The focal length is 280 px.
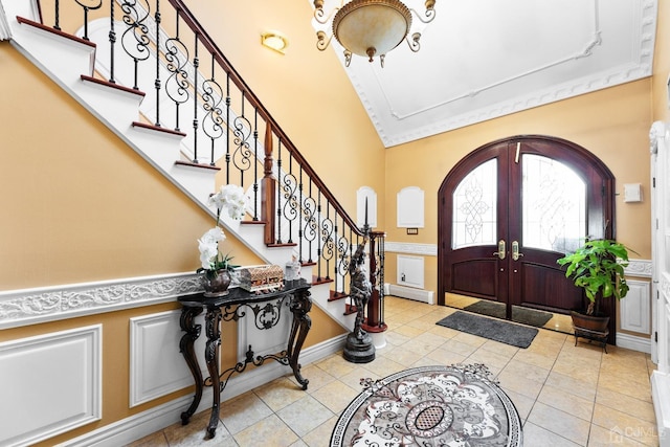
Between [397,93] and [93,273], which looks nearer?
[93,273]

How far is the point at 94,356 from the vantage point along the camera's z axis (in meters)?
1.58

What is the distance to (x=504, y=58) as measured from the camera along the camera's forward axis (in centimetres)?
357

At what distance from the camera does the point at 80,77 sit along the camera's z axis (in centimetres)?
150

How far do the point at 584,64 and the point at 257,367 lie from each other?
484 centimetres

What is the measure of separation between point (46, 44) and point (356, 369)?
10.1ft

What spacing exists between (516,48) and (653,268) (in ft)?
9.44

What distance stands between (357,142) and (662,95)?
3548mm

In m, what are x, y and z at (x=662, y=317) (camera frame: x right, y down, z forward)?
(2.60, 0.75, 2.19)

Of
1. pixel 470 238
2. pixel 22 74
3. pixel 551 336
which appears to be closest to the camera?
pixel 22 74

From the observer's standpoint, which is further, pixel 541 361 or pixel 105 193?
pixel 541 361

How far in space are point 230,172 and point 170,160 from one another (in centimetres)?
152

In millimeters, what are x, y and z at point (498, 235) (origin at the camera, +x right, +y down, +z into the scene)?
(2394, 168, 4023)

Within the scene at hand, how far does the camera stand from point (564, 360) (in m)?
2.75

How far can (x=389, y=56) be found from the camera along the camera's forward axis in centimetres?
425

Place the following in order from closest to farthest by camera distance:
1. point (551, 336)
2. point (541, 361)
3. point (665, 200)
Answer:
point (665, 200) → point (541, 361) → point (551, 336)

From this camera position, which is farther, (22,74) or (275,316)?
(275,316)

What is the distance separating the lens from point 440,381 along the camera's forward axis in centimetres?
236

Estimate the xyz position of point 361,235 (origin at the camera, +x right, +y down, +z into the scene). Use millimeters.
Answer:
(286, 123, 2951)

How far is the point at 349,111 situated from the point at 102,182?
3.96 metres

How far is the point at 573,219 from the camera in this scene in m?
3.48

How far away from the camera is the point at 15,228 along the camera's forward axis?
4.53 ft

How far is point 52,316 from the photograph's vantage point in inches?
57.2
